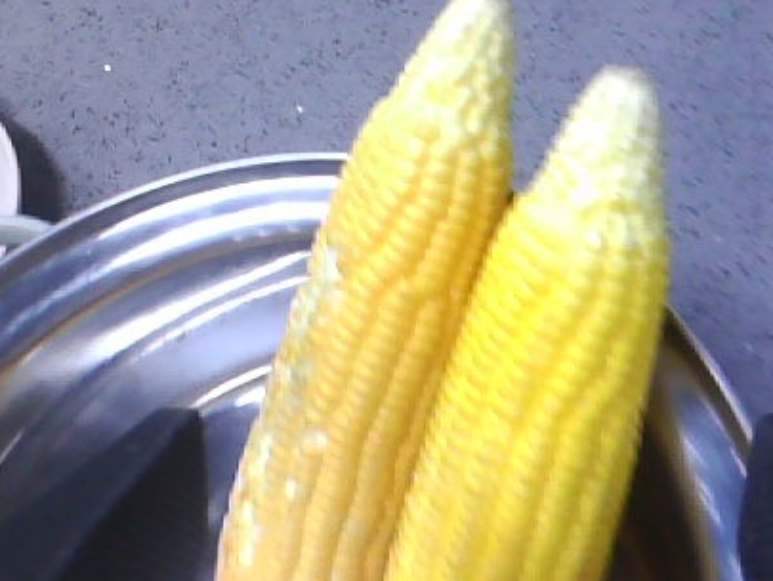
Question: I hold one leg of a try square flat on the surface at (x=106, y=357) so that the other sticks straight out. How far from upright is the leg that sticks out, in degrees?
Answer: 57

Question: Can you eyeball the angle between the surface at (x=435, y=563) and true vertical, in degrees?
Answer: 46

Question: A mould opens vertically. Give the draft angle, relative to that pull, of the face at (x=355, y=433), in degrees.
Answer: 40

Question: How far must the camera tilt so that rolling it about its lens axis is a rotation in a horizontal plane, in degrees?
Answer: 32

